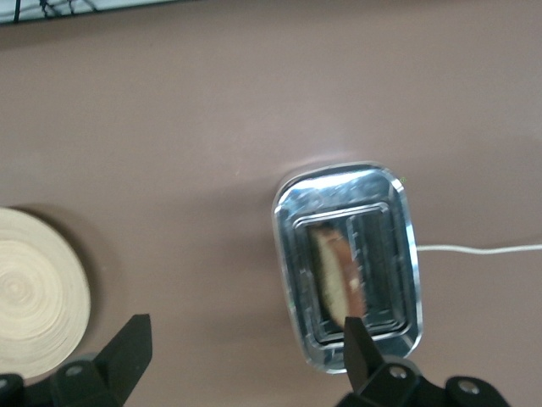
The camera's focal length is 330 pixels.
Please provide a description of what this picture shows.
The picture shows a shiny metal tray holding a piece of what appears to be bread on a brownish surface, with a round woven-looking mat at the left, a white cable at the right and dark gripper fingers at the bottom edge.
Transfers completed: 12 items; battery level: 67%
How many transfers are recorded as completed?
12 items.
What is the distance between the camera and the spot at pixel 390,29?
Around 51.8 cm.
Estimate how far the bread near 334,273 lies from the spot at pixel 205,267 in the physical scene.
Around 27.6 cm.
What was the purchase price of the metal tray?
The photo cannot show its price.
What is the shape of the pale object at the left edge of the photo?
It is round.
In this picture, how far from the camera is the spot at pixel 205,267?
Around 57.4 cm.
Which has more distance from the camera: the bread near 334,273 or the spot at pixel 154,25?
The spot at pixel 154,25.
